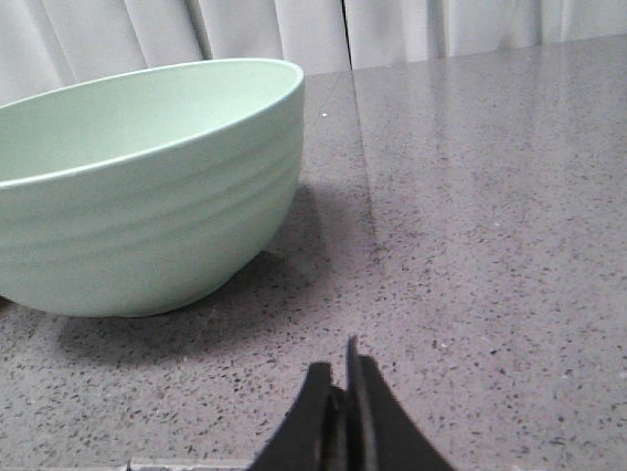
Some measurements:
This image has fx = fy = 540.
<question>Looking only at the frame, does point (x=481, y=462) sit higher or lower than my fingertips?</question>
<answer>lower</answer>
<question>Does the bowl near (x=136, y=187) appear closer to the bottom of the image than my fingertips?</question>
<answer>no</answer>
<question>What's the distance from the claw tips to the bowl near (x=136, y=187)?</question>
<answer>0.13 m</answer>
